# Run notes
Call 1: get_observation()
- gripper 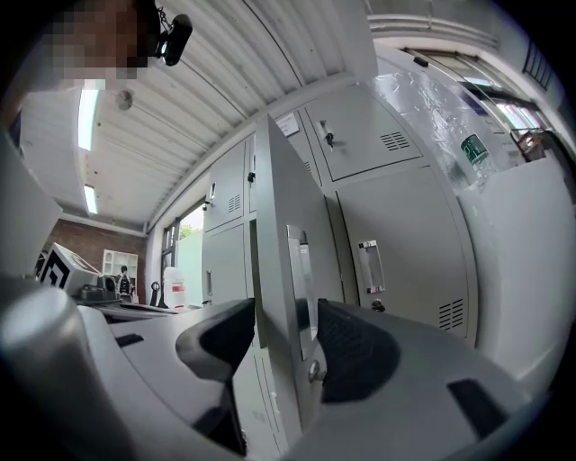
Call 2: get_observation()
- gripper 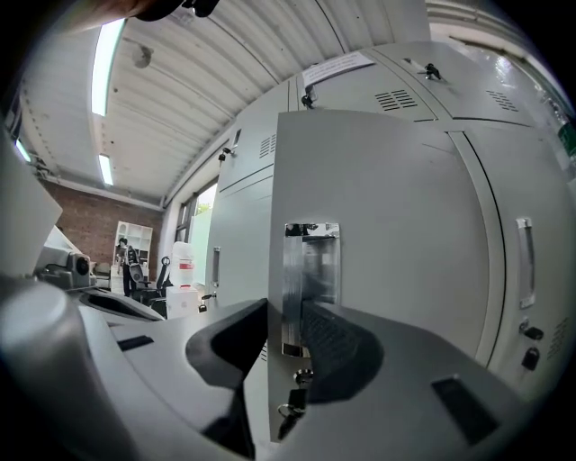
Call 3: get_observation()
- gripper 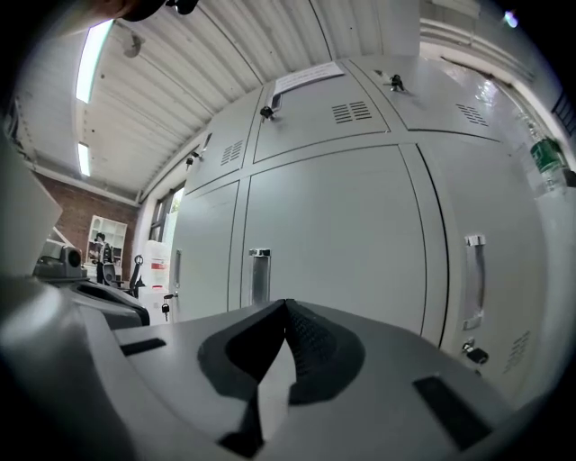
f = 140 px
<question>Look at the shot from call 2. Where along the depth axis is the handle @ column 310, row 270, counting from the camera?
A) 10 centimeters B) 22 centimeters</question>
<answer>A</answer>
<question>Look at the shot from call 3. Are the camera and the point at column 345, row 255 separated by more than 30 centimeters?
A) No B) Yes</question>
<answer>A</answer>
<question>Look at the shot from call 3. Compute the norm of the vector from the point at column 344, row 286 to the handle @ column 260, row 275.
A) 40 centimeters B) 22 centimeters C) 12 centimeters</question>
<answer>C</answer>
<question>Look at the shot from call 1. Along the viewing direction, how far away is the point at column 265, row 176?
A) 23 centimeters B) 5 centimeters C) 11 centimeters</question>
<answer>C</answer>
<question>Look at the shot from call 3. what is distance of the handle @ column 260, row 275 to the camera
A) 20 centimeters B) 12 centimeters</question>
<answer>A</answer>
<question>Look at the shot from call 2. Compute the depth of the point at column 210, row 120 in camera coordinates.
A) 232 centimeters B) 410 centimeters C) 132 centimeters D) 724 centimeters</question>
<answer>C</answer>
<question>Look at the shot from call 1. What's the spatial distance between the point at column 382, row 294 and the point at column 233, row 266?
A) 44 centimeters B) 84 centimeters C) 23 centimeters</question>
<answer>A</answer>
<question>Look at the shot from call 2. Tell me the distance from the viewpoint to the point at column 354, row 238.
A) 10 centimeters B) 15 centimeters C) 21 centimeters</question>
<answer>A</answer>
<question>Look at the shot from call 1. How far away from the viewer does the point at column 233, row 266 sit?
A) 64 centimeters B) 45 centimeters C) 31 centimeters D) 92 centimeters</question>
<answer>B</answer>
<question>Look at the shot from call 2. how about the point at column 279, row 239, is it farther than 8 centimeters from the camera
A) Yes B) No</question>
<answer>A</answer>
